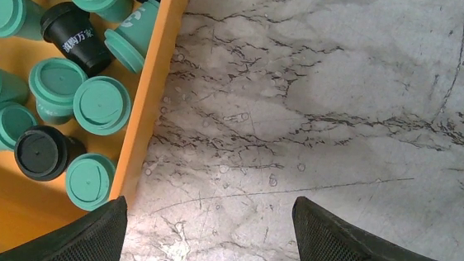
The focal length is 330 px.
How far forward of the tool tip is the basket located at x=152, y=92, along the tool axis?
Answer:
~3.0 inches
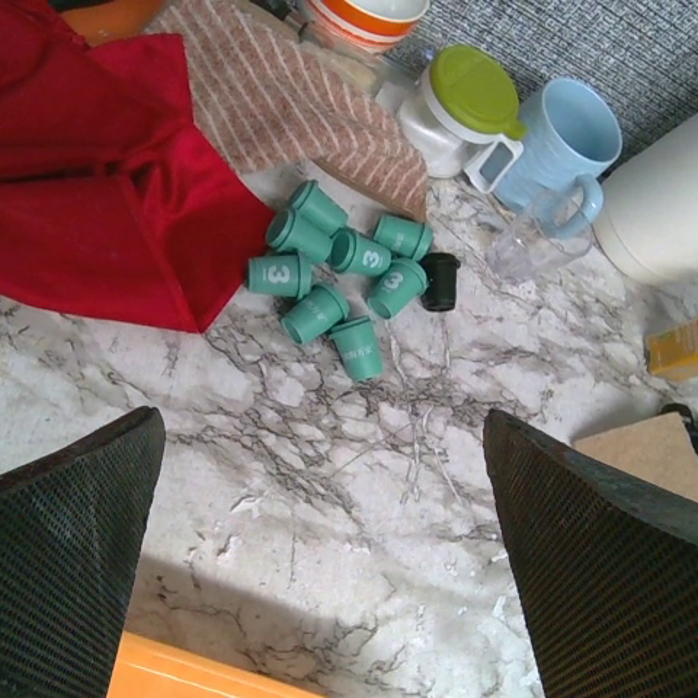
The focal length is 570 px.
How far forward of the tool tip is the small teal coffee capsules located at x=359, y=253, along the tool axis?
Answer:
~9.7 inches
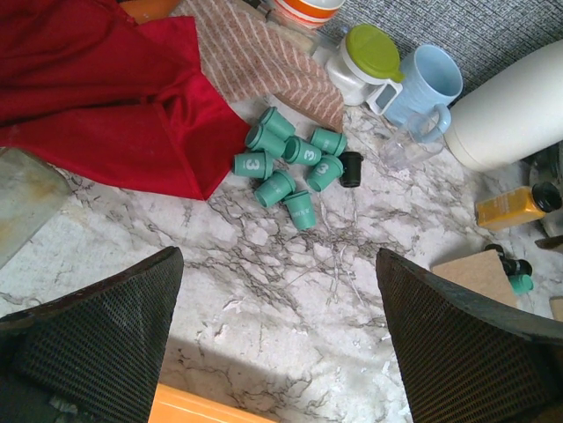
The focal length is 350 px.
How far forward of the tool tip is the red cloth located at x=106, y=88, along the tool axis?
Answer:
~9.6 inches
